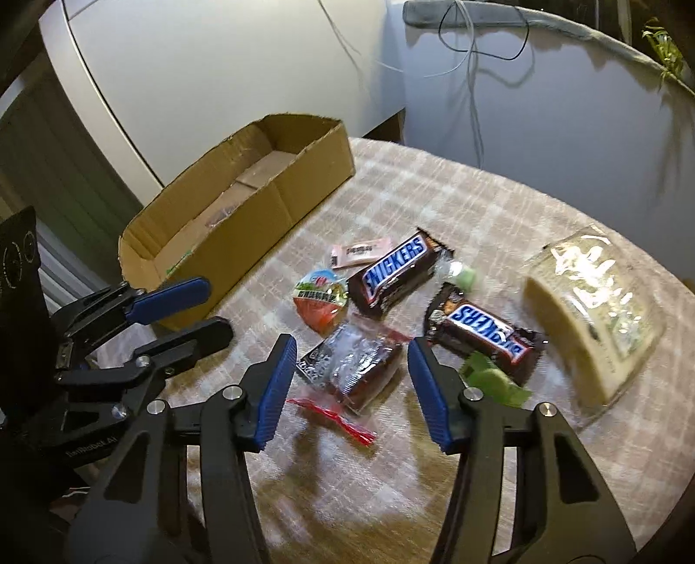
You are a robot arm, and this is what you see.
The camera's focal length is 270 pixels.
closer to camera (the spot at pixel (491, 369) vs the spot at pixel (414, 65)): The spot at pixel (491, 369)
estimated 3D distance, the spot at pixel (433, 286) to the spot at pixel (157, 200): 32.6 cm
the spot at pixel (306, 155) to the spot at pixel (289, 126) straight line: 12.8 cm
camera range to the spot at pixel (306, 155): 21.4 cm
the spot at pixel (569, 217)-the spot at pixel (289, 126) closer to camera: The spot at pixel (569, 217)
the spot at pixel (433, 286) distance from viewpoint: 18.6 cm
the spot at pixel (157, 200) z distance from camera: 26.2 cm
